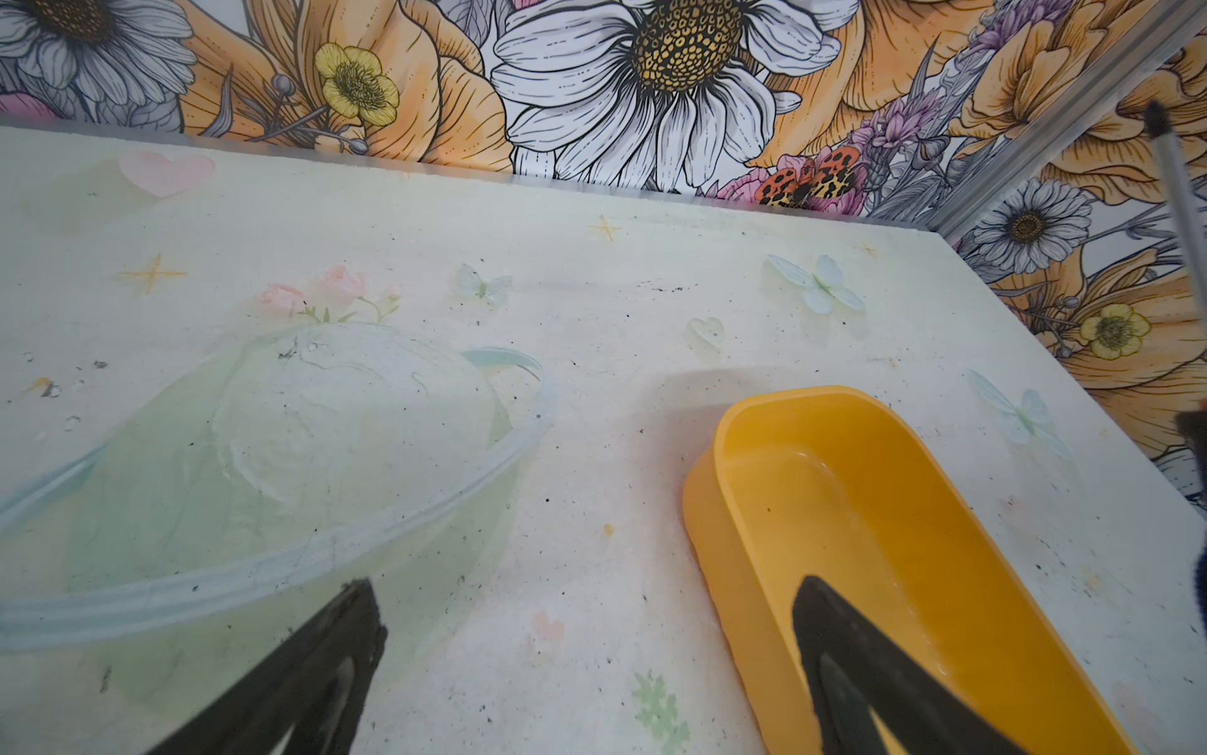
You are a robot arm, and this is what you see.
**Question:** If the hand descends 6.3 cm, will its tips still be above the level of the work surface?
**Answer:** Yes

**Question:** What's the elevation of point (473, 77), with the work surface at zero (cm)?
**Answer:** 6.7 cm

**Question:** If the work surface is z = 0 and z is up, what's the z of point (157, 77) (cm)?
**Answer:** 2.3 cm

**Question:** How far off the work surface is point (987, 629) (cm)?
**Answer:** 3.7 cm

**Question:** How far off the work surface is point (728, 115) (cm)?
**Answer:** 8.1 cm

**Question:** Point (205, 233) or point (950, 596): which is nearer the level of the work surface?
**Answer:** Point (205, 233)

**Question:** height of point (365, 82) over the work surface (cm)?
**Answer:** 4.6 cm

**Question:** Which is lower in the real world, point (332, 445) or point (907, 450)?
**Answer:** Point (332, 445)

